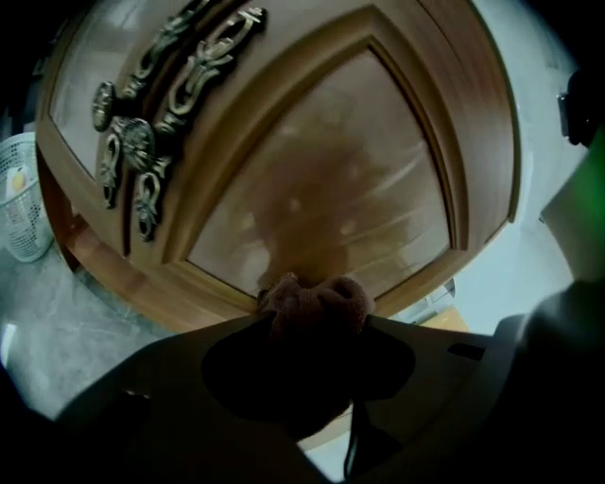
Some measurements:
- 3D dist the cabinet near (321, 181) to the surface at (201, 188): 6.5 centimeters
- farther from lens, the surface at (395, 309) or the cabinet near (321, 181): the surface at (395, 309)
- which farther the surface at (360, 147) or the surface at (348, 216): the surface at (348, 216)
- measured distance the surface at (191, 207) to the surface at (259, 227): 4.3 centimeters
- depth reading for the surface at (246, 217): 8.2 centimeters
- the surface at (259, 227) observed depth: 8.7 centimeters
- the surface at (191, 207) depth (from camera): 7.1 centimeters
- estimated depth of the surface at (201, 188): 6.6 centimeters
